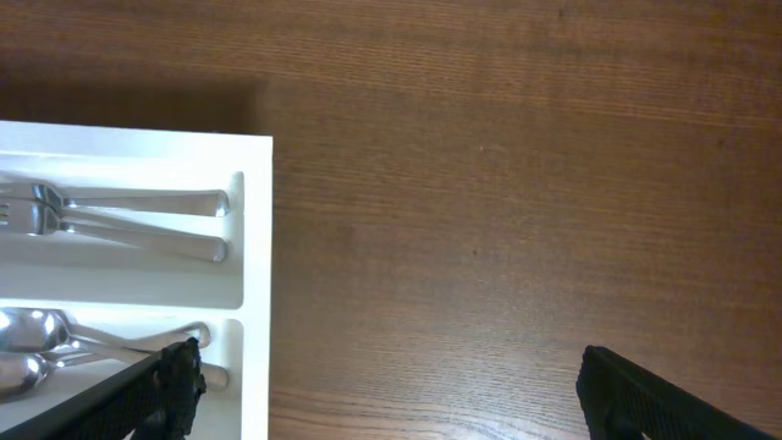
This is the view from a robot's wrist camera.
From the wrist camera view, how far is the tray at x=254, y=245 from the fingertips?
18.8 centimetres
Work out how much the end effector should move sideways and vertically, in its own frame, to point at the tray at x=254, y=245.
left: 8.8 centimetres / down: 5.3 centimetres
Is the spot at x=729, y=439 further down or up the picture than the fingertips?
down
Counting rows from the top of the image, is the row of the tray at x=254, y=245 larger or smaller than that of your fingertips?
smaller
